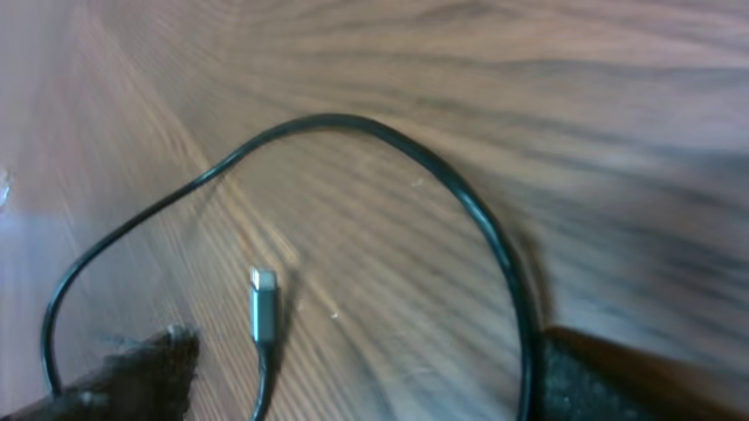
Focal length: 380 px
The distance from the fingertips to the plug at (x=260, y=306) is 0.08 m.
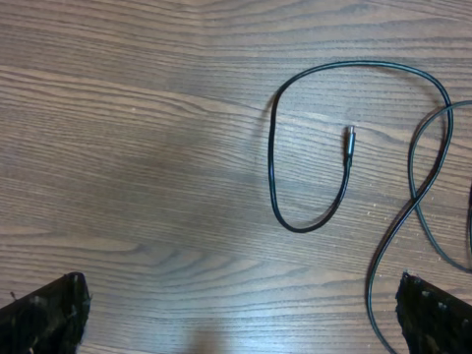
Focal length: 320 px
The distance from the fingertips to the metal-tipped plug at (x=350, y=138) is 0.27 m.
